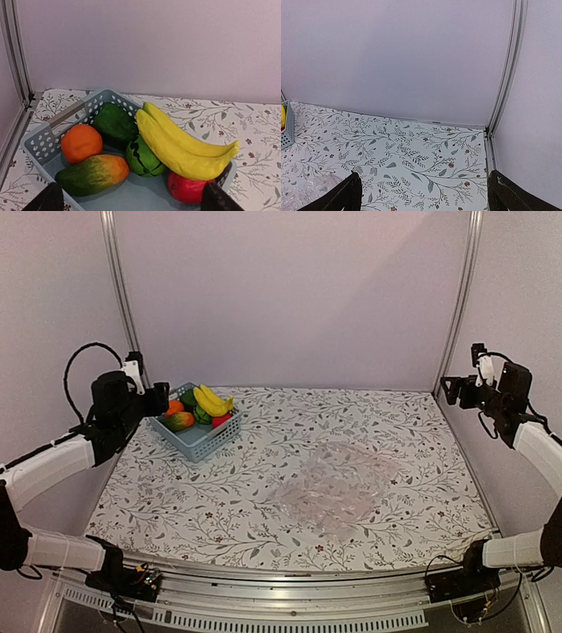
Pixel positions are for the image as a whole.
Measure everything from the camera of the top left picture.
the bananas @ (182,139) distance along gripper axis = 20.1 centimeters.
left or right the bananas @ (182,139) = Right.
